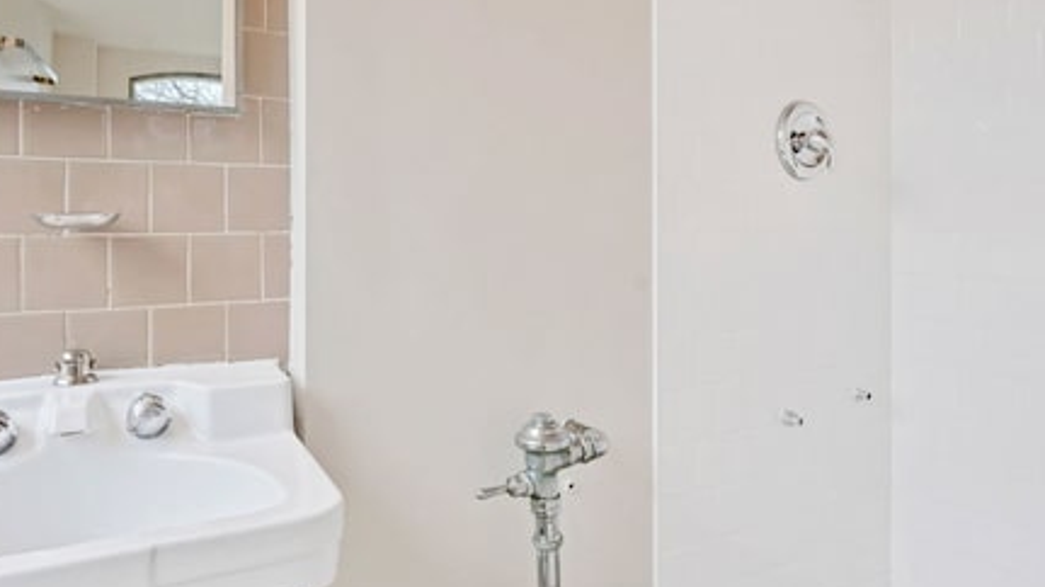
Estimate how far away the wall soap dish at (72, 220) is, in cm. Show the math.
Endpoints: (35, 220), (120, 217)
Actual span ≈ 11.8 cm
Apparent span = √((120 − 35)² + (220 − 217)²) = 85 px
Focal length ≈ 740 px
Depth = focal length × actual span / apparent span = 740 × 11.8 / 85 = 102.7 cm
